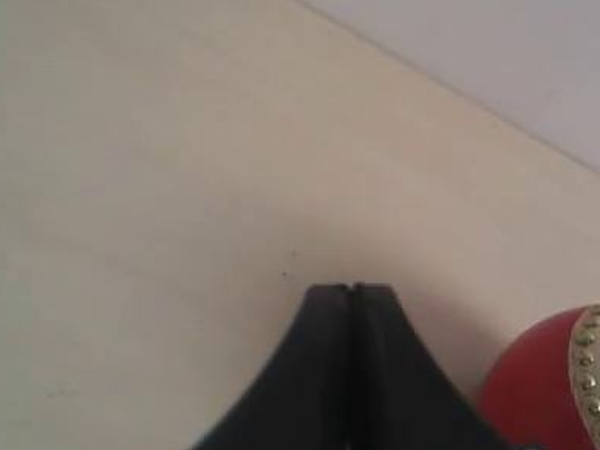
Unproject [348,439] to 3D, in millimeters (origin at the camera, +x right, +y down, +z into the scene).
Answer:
(7, 28, 104)

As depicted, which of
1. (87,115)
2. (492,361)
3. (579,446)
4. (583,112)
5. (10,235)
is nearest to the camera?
(579,446)

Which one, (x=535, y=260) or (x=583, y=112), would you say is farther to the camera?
(x=583, y=112)

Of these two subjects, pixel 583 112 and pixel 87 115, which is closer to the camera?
pixel 87 115

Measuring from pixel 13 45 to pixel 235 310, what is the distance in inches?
7.91

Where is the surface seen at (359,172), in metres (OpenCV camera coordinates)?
(0.041, -0.036, 0.521)

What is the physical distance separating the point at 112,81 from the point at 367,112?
0.190 m

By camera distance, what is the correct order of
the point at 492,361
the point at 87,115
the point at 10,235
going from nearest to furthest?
1. the point at 10,235
2. the point at 87,115
3. the point at 492,361

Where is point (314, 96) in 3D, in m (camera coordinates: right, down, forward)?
(0.010, -0.092, 0.543)

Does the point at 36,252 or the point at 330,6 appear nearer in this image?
the point at 36,252

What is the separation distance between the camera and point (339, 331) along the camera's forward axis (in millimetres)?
100

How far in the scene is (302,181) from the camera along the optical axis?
0.491 meters

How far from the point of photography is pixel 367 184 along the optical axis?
0.516 metres

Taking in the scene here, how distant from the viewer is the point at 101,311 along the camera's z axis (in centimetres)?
38.5

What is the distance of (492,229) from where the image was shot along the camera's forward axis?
55.1 cm

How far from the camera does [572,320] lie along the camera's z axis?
1.305ft

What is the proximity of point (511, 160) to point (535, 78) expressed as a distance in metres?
0.069

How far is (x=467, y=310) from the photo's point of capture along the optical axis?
49.5 centimetres

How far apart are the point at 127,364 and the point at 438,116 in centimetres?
32.9

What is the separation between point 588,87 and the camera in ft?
1.930

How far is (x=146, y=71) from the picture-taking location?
48.3 centimetres

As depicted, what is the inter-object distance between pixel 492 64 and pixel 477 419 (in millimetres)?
550

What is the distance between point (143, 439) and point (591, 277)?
1.191 ft
